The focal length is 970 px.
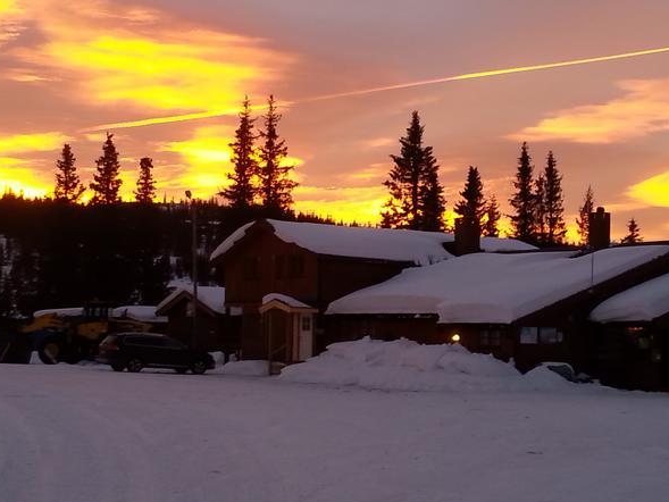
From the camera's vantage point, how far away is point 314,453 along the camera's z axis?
54.3 feet

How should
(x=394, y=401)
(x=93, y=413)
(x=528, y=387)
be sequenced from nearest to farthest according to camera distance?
(x=93, y=413) → (x=394, y=401) → (x=528, y=387)

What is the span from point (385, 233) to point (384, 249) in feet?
12.8

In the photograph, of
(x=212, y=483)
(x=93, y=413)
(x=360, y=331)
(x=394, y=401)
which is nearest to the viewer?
(x=212, y=483)

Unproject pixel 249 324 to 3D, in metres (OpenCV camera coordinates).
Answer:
(-4.57, 3.95, 51.99)

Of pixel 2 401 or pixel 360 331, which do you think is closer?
pixel 2 401

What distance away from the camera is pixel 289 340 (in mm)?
48350

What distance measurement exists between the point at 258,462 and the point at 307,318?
32.8 m

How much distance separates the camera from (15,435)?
1757cm

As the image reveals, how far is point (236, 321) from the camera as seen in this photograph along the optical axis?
65.9 m

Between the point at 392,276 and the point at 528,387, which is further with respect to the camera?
the point at 392,276

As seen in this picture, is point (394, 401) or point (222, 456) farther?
point (394, 401)

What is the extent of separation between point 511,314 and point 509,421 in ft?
49.4

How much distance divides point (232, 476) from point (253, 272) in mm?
38333

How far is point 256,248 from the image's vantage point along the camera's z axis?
2052 inches

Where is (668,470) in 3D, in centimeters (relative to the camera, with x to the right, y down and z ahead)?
(539, 355, 1558)

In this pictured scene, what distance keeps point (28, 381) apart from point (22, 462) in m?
18.2

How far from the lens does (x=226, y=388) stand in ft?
104

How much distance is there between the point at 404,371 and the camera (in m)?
36.5

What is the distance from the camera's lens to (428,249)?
54.1 meters

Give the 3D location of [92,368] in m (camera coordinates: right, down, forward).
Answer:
(-11.41, 5.56, 45.67)

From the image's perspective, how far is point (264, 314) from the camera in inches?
1961

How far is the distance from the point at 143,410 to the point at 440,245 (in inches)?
1374
